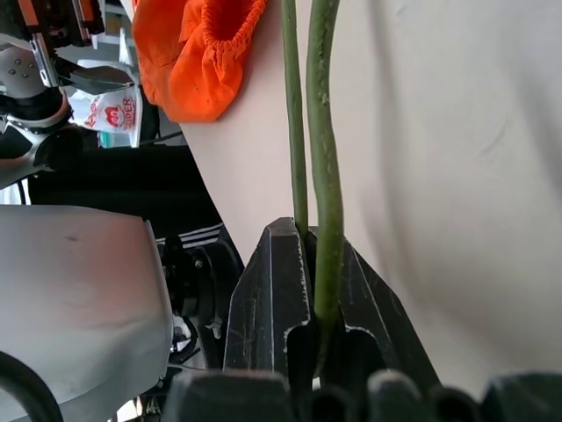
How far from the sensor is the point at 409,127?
0.119 metres

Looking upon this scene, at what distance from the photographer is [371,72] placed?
0.434 ft

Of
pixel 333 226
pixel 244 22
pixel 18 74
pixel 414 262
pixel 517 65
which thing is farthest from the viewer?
pixel 18 74

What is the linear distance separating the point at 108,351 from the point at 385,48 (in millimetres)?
256

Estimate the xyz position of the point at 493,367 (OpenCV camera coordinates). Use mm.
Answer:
(63, 47, 100)

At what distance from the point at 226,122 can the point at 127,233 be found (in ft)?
0.485

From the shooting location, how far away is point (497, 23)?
0.307 ft

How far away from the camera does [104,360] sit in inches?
9.54

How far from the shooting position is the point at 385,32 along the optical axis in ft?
0.409

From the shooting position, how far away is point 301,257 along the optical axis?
0.072 m

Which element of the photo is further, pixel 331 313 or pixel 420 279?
pixel 420 279

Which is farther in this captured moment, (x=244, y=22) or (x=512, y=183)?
(x=244, y=22)

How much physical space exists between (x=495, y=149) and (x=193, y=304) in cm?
31.7

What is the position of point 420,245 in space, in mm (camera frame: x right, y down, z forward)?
(48, 13, 118)

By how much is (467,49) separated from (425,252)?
0.209 ft

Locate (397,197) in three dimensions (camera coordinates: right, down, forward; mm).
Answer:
(43, -4, 125)

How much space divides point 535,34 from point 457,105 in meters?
0.024

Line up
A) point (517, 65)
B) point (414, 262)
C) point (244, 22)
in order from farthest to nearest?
1. point (244, 22)
2. point (414, 262)
3. point (517, 65)

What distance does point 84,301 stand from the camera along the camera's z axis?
250 millimetres

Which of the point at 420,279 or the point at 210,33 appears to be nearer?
the point at 420,279

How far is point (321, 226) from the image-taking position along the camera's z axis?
61mm

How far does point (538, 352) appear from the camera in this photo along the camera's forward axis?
9.1cm

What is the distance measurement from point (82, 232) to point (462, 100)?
0.303 metres
